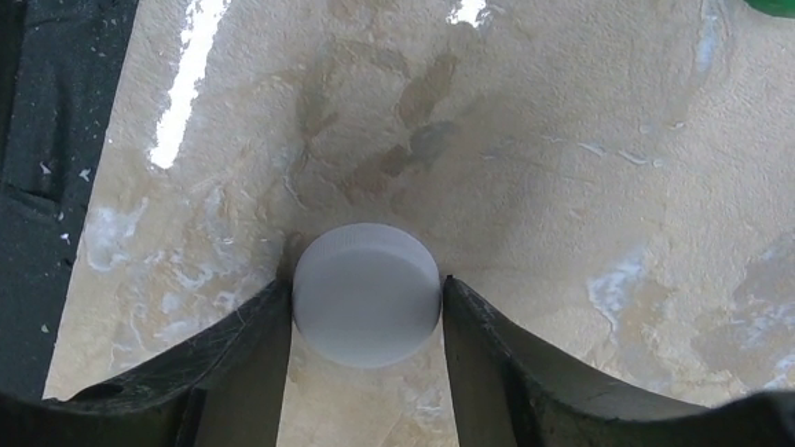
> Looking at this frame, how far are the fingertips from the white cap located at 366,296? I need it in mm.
12 millimetres away.
